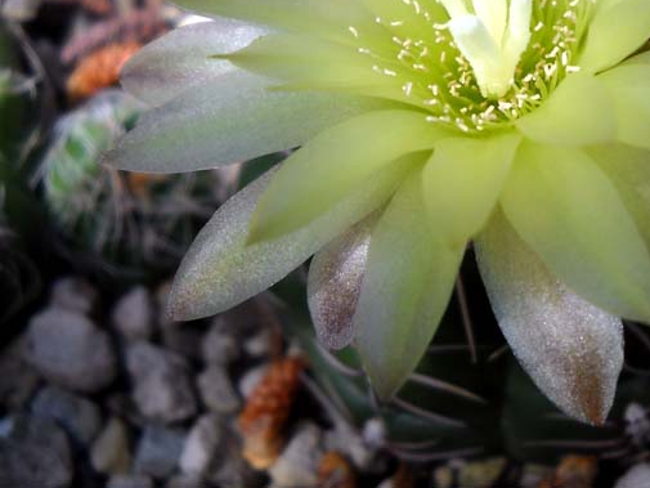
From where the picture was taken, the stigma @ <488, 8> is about 4.9 in away.
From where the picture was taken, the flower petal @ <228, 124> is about 4.7 in away.
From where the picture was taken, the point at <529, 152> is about 4.6 in away.
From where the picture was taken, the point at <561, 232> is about 4.4 in away.
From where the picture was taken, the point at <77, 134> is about 6.4 in away.
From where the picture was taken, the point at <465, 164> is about 4.5 in away.
